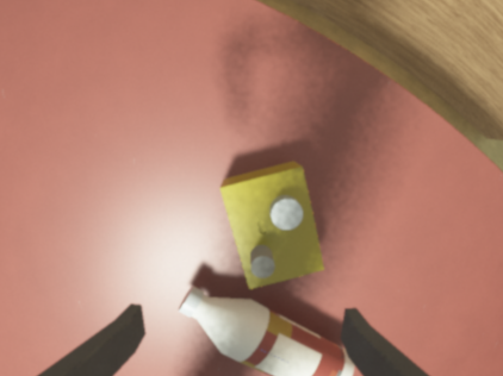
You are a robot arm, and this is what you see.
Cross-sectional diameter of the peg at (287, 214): 1.0 inches
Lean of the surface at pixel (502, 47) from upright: 0 deg
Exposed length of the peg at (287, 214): 0.7 inches
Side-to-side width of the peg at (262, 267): 0.8 inches
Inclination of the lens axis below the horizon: 80 deg
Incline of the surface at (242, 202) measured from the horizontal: 0 deg
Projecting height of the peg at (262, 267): 1.1 inches
